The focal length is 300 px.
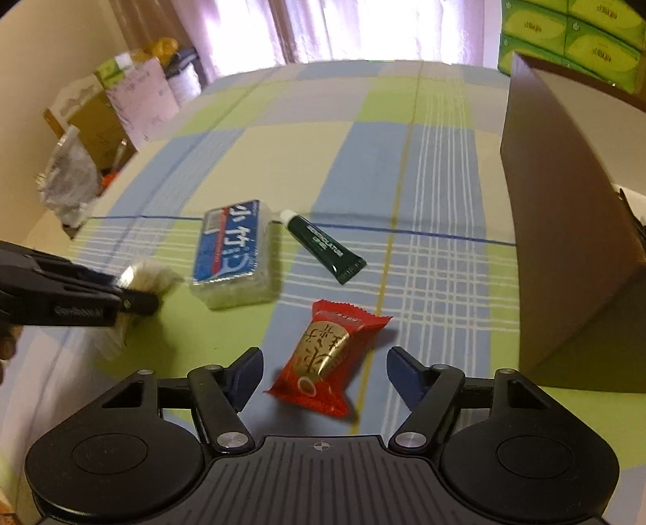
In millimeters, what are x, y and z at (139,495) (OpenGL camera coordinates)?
(-32, -39, -33)

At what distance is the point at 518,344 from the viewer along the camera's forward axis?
15.7 cm

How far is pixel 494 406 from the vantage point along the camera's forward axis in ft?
0.207

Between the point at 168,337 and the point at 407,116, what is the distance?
0.346 metres

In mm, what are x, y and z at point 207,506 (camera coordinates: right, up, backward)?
(-19, -40, -35)

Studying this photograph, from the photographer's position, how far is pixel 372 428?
0.478 ft

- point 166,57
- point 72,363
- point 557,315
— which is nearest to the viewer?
point 557,315

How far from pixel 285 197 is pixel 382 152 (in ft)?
0.358

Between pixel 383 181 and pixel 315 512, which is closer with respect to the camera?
pixel 315 512

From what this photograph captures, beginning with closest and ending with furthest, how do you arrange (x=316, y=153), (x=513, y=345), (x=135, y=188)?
(x=513, y=345) → (x=316, y=153) → (x=135, y=188)

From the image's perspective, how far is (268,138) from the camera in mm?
346

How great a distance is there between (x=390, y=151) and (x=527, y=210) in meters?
0.154

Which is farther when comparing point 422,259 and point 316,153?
point 316,153

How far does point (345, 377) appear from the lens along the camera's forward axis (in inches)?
6.44

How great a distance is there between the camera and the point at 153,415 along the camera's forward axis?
0.058m

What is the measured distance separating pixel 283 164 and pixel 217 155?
10.1cm

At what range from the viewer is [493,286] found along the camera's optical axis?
185mm

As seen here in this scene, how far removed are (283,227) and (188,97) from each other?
1.322 meters

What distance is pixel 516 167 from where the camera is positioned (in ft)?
0.678

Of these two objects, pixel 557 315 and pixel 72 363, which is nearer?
pixel 557 315

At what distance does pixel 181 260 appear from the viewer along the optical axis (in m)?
0.248

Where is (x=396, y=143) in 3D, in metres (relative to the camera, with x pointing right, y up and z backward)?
(0.077, 0.126, -0.298)

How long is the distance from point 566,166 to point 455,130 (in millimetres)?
219
